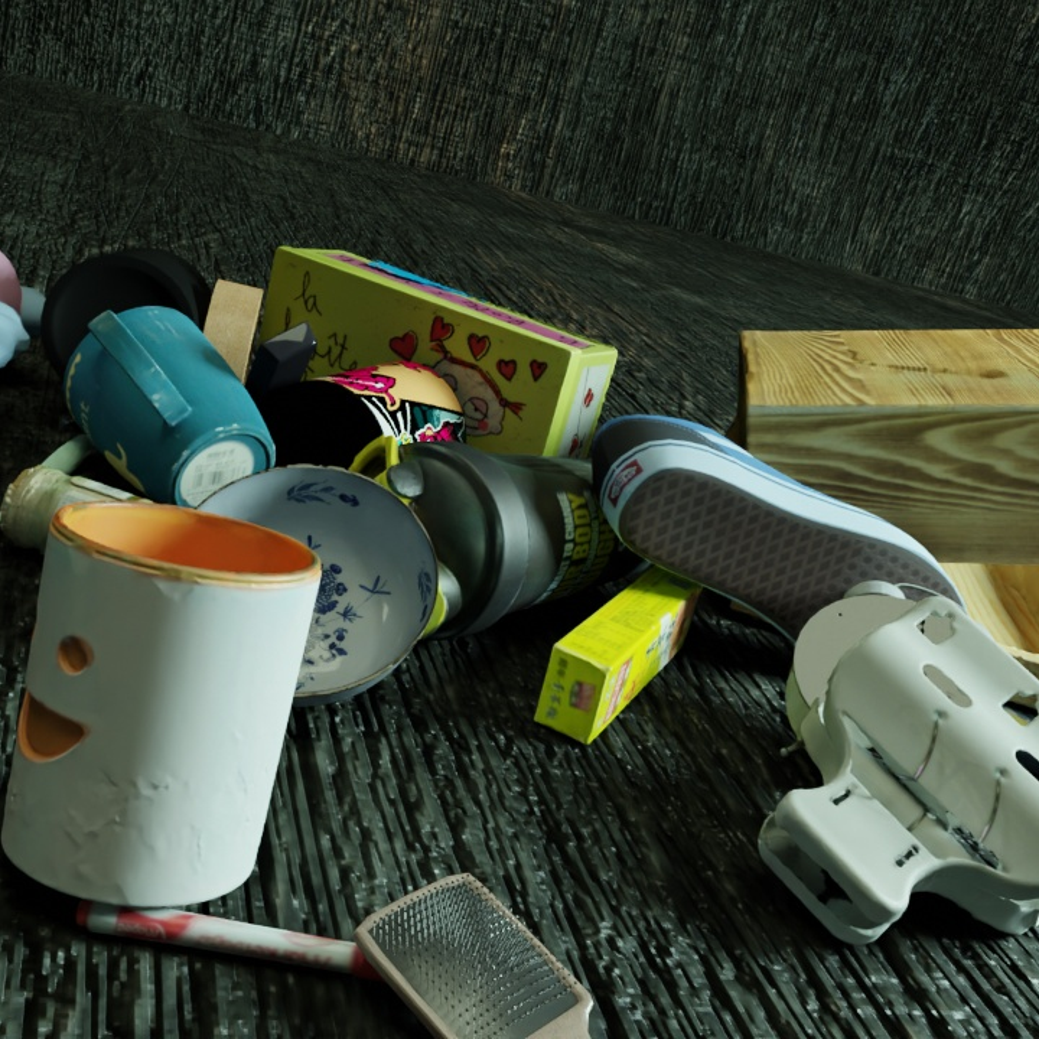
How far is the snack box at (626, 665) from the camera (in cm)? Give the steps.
Opposite edges: (680, 579), (541, 724)
True size parallel to the image plane ~ 9.7 cm
Apparent size = sqrt((680 - 541)**2 + (724 - 579)**2) = 201 px
Focal length ~ 1320 px
Depth = focal length * true size / apparent size = 1320 * 9.7 / 201 = 63.7 cm
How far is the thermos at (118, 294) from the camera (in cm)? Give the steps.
Opposite edges: (42, 344), (206, 280)
True size parallel to the image plane ~ 11.3 cm
Apparent size = sqrt((206 - 42)**2 + (344 - 280)**2) = 176 px
Depth = focal length * true size / apparent size = 1320 * 11.3 / 176 = 84.8 cm
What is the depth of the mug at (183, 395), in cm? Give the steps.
Opposite edges: (95, 317), (223, 487)
True size parallel to the image plane ~ 11.2 cm
Apparent size = sqrt((223 - 95)**2 + (487 - 317)**2) = 213 px
Depth = focal length * true size / apparent size = 1320 * 11.2 / 213 = 69.4 cm
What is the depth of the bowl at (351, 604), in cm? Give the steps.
Opposite edges: (270, 469), (375, 685)
True size parallel to the image plane ~ 10.2 cm
Apparent size = sqrt((375 - 270)**2 + (685 - 469)**2) = 240 px
Depth = focal length * true size / apparent size = 1320 * 10.2 / 240 = 56.1 cm
